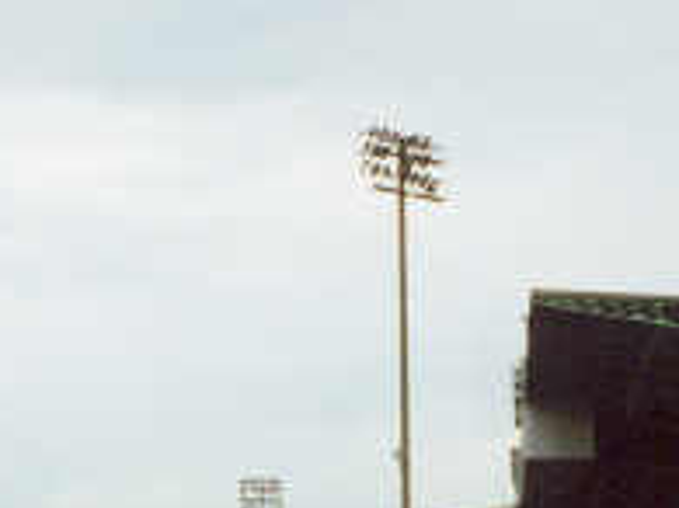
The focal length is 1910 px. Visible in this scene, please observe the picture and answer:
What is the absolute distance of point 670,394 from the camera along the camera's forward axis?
7526cm

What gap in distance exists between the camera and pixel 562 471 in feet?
261

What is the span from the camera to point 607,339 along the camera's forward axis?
6713 centimetres

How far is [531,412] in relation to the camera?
7686 cm

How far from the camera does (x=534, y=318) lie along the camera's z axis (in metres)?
64.6

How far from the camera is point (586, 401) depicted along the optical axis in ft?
250

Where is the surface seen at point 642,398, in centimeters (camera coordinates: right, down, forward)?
(1190, 570, 7542)

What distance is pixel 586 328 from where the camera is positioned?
65.8 meters

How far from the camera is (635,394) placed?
75.0 m

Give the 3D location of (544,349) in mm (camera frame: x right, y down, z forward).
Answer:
(7377, 3457, 68939)

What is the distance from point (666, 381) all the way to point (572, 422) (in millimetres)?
5146

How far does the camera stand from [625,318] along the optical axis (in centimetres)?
6384

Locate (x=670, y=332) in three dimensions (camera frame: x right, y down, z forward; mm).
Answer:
(11321, 2700, 65809)
